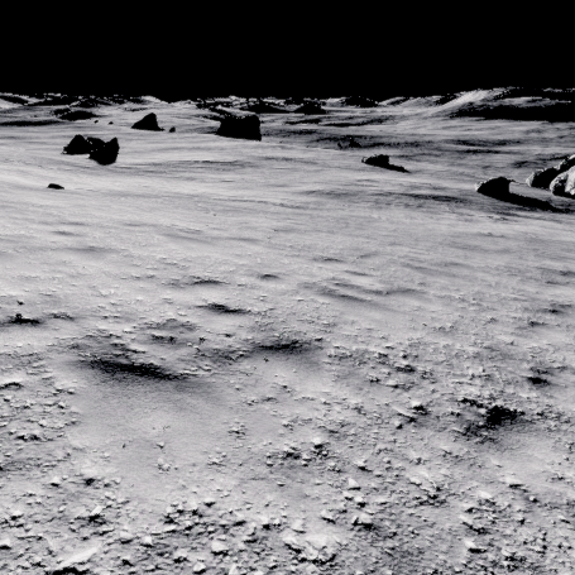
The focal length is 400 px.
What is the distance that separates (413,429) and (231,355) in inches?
72.4

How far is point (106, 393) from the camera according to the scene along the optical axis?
316 cm

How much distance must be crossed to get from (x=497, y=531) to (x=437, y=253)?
34.7ft

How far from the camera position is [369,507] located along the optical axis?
283 centimetres

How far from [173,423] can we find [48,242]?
5.19 metres

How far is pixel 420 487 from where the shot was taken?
10.3 ft

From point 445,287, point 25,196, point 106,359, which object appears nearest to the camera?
point 106,359

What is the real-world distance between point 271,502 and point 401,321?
429cm

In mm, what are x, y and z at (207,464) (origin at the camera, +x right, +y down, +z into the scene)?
(-548, 1181, 2778)

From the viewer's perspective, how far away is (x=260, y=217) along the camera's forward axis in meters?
14.6

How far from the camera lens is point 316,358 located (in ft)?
15.3

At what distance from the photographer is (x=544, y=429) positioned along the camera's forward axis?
4.31m

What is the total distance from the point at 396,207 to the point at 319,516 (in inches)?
807

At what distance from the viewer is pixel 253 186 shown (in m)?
25.8

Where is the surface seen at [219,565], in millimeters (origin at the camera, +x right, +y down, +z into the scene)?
(-362, 1423, 2169)

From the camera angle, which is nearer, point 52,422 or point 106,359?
point 52,422

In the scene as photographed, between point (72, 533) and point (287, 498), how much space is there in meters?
1.26

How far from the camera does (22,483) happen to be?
2.26 meters

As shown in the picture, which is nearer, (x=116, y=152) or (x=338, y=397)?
(x=338, y=397)

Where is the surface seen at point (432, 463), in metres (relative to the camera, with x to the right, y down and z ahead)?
(1.12, 1.36, 3.42)

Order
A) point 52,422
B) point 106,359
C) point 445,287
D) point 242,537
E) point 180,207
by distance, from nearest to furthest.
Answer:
point 242,537 → point 52,422 → point 106,359 → point 445,287 → point 180,207

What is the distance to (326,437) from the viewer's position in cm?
338

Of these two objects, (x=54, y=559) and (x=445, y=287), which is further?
(x=445, y=287)
